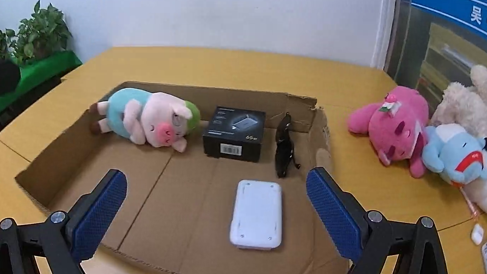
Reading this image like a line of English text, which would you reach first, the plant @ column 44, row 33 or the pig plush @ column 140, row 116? the plant
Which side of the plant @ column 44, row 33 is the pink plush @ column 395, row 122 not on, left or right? left
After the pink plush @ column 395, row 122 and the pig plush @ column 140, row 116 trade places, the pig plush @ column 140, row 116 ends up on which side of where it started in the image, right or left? right
